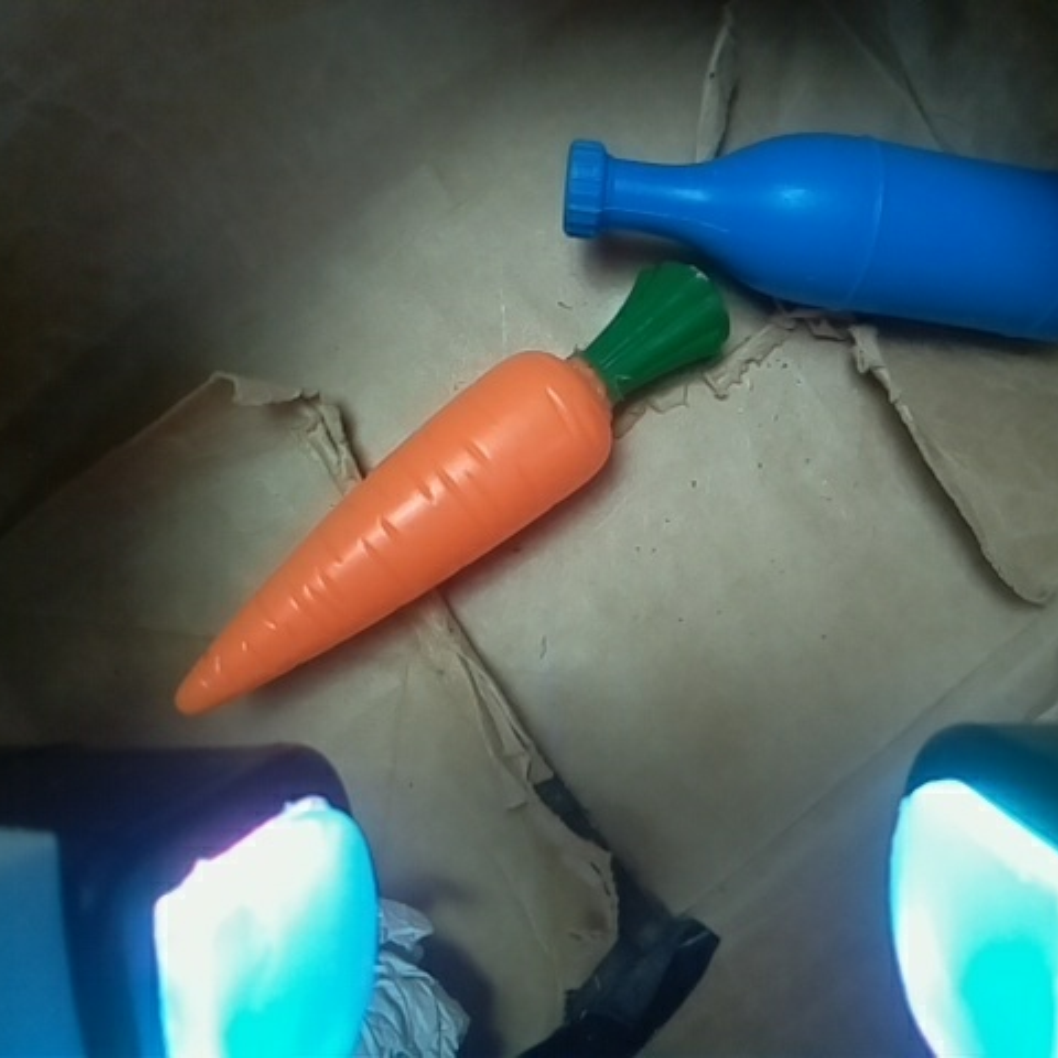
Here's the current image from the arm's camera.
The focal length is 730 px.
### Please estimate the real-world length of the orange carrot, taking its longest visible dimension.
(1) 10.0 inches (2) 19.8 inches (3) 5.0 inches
3

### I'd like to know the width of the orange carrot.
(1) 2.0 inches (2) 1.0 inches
2

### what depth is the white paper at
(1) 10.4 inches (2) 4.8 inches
2

